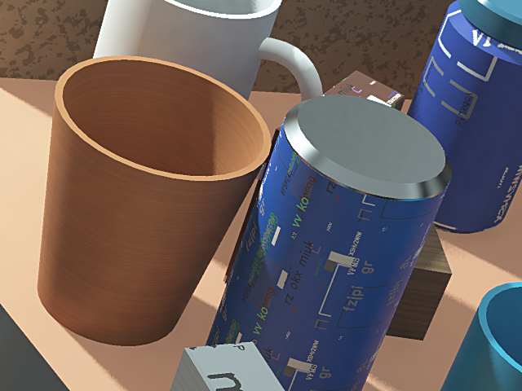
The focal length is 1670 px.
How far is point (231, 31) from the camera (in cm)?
71.8
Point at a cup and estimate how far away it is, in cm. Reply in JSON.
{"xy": [130, 213], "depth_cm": 62.9}
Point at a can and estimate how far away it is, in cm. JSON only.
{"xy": [332, 240], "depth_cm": 60.9}
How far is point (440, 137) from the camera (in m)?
0.79
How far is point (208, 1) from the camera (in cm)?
78.3
